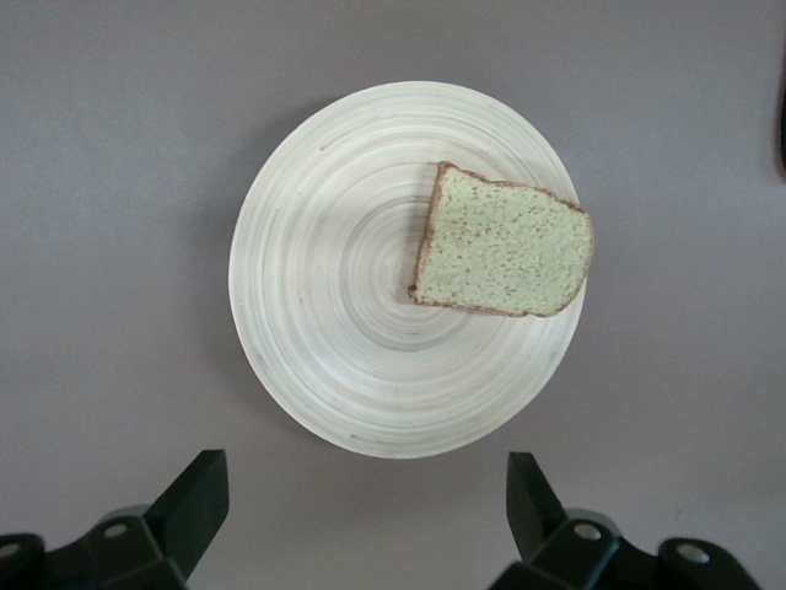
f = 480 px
**Sideways and up-down adjustment to point the claw at the bread, in inches?**
right 4.0 inches, up 3.4 inches

**What's the spacing between the jaw tips and the plate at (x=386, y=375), in inches?**
9.8 inches

**How far forward until the jaws are level with the bread, in inches?**
9.5 inches

